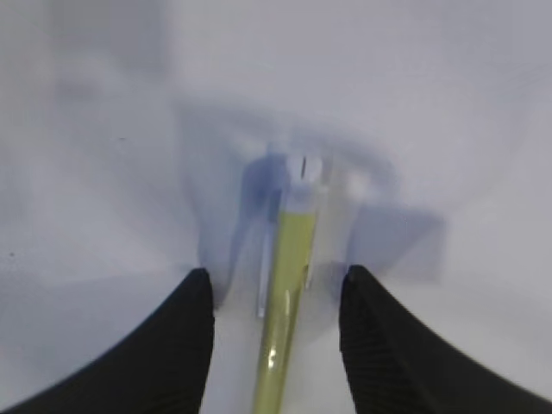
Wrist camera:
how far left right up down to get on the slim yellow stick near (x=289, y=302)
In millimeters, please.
right 4 millimeters and down 2 millimeters
